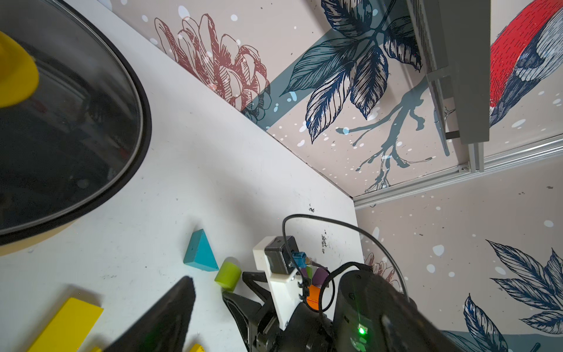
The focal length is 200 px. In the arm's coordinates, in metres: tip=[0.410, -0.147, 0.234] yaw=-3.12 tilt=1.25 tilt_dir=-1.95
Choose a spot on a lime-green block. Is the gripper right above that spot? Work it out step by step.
Lime-green block: at (227, 276)
Spot straight below the gripper: (125, 301)
Error right in the picture ~ 0.118 m
Error up in the picture ~ 0.033 m
Picture right, in the arm's axes = (cos(yaw), sin(yaw)) = (cos(-3.12), sin(-3.12)) = (-1.000, -0.022)
Picture up, in the arm's axes = (-sin(yaw), cos(yaw)) = (0.022, -1.000)
Move = error right * picture right + error up * picture up = 0.118 * (-1.000, -0.022) + 0.033 * (0.022, -1.000) = (-0.117, -0.036) m
Target = tip + move = (0.410, -0.147) + (-0.117, -0.036) = (0.293, -0.183) m
Distance to move = sqrt((-0.117)**2 + (-0.036)**2) = 0.122 m
Lined up (within 0.02 m)? 0.122 >= 0.02, so no
